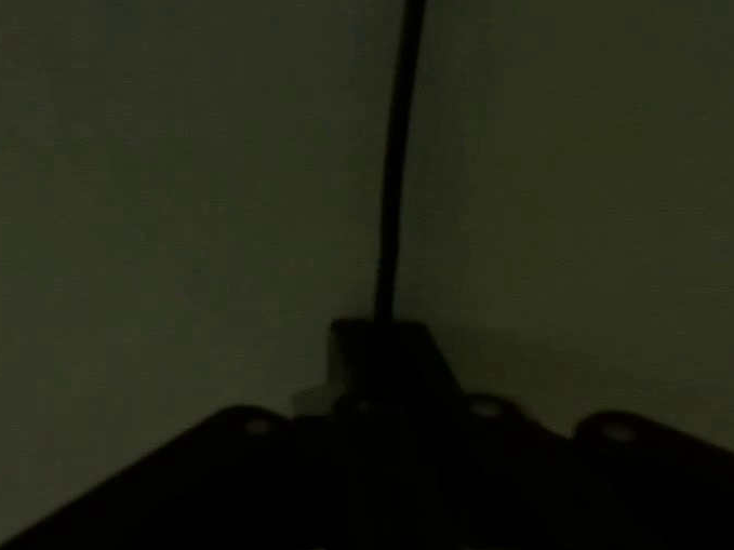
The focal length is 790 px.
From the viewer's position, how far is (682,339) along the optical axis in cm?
18.3

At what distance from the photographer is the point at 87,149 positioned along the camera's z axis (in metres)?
0.15

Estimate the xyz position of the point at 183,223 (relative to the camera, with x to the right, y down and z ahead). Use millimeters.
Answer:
(-38, -11, 159)

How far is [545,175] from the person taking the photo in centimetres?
16.4

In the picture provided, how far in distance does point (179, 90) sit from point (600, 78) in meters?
0.08

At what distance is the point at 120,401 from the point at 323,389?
0.152 feet

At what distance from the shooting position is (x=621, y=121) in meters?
0.16

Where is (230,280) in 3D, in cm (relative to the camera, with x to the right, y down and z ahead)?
(-2.9, 0.1, 16.5)

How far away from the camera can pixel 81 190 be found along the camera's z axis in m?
0.15

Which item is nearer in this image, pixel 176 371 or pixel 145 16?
pixel 145 16

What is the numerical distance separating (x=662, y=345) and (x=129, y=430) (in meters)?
0.12

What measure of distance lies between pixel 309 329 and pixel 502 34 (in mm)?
70

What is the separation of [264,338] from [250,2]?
2.73 inches

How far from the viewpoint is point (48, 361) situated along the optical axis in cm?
16.8

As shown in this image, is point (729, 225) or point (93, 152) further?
point (729, 225)

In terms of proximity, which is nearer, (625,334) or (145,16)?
(145,16)

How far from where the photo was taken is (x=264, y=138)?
154mm

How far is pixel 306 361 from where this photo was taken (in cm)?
17.5

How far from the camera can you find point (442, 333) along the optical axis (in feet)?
0.58

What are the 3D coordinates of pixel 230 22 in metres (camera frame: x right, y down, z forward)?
(-0.025, -0.047, 0.145)
